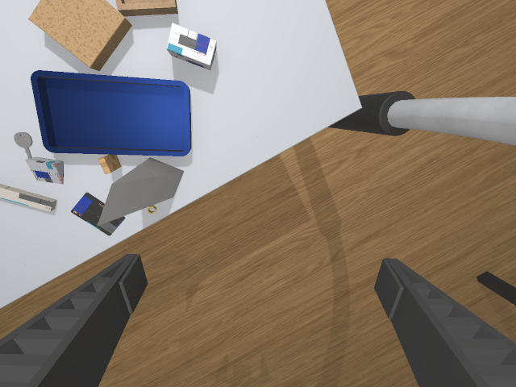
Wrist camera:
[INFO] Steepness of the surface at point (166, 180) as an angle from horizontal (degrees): 71
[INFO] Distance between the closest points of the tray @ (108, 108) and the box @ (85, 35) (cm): 0.8
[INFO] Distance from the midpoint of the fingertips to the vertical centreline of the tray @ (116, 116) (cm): 18.9
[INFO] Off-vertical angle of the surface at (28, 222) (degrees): 90
